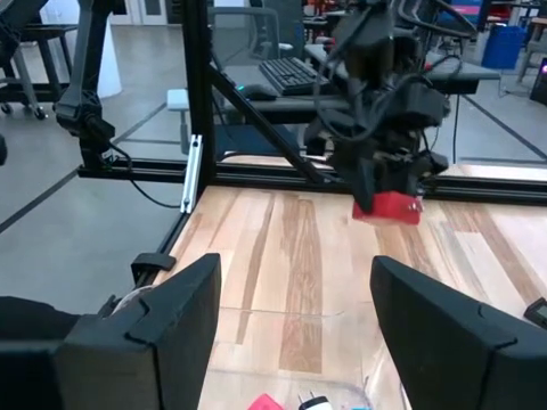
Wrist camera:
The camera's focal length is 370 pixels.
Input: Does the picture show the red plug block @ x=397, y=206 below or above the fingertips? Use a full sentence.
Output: In the picture, the red plug block @ x=397, y=206 is above the fingertips.
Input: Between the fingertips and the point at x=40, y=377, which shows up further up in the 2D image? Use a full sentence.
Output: In the 2D image, the fingertips appear further up.
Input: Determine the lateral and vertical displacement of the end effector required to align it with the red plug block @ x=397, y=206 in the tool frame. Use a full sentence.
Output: Aligning the claw with the red plug block @ x=397, y=206 in the gripper frame takes 12.9 cm to the right and 7.9 cm down.
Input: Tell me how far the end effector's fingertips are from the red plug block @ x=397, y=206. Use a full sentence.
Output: The distance from the fingertips to the red plug block @ x=397, y=206 is 30.4 cm.
